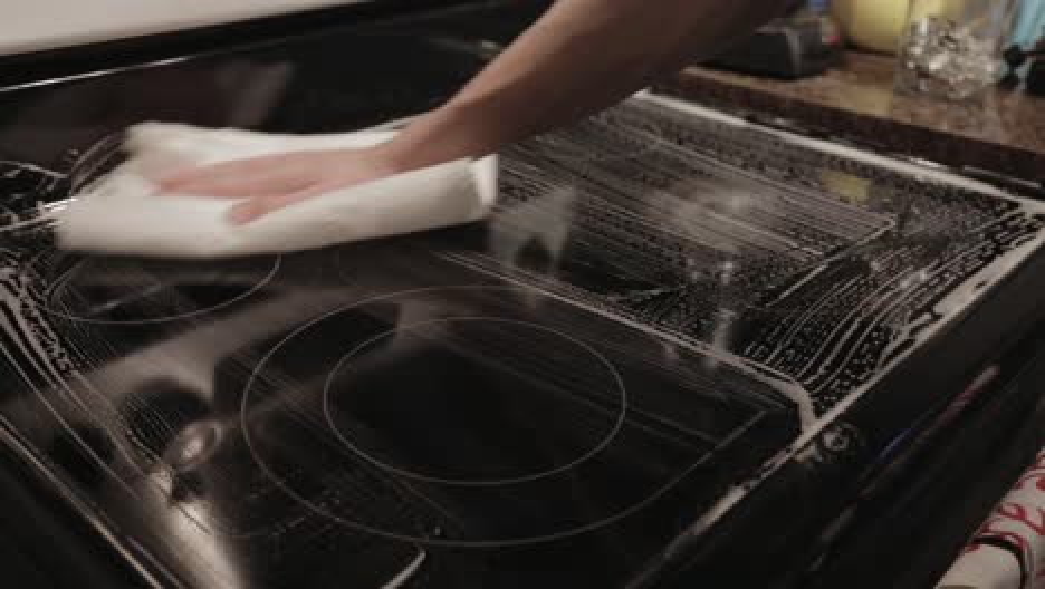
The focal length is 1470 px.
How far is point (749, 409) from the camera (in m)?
0.914
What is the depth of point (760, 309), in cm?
102.1
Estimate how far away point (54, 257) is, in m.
1.067
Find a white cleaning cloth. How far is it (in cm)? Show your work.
Pixel: (277, 230)
Edge pixels: (54, 213), (496, 190)
Apparent size = √((496 − 54)² + (213 − 190)²) = 443 px
Physical size ≈ 33.0 cm
Distance from the camera = focal length × physical size ÷ apparent size = 1470 × 33.0 ÷ 443 = 109.5 cm
